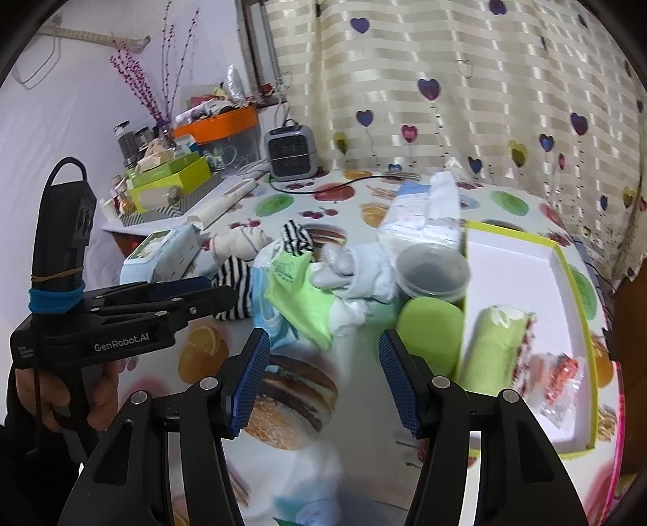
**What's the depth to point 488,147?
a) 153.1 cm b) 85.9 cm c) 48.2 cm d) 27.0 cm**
c)

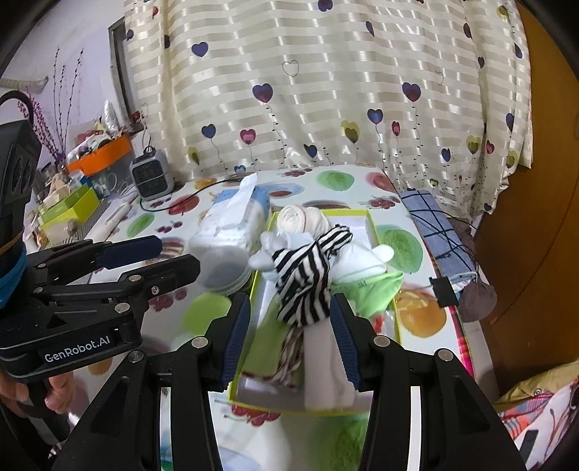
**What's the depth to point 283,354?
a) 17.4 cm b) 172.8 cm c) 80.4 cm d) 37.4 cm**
a)

